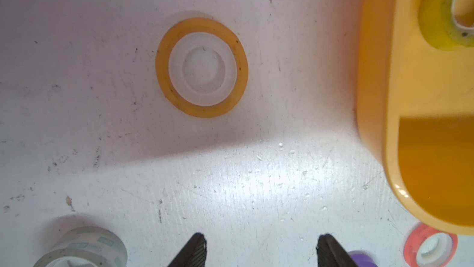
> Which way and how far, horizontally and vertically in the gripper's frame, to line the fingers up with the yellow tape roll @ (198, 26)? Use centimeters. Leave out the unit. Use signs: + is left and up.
[3.5, 8.7]
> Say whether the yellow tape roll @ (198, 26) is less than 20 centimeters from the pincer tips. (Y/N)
Y.
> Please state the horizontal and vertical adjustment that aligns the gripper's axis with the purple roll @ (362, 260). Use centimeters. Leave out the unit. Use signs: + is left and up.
[-9.4, -9.2]
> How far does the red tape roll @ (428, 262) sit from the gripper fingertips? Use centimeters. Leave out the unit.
21.6
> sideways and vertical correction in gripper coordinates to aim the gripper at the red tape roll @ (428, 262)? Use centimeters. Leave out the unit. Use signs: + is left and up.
[-17.2, -11.5]
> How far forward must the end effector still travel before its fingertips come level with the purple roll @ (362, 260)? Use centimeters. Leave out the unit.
5.2
